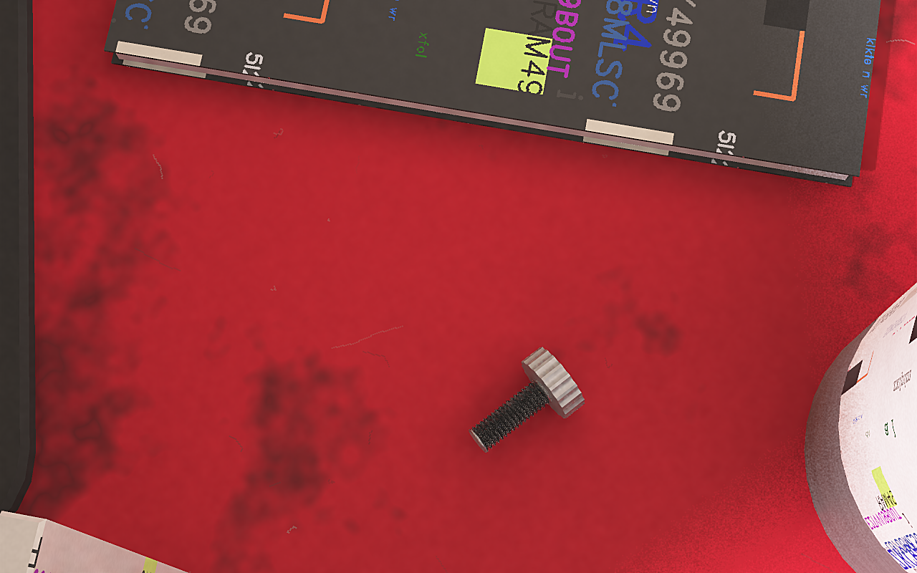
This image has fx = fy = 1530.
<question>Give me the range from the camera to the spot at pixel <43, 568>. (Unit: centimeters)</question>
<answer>24.3</answer>
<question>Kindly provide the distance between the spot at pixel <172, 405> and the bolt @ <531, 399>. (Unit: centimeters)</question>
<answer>9.8</answer>
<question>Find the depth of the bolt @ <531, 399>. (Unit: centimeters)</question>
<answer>40.5</answer>
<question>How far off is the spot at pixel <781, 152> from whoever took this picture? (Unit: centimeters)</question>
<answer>42.4</answer>
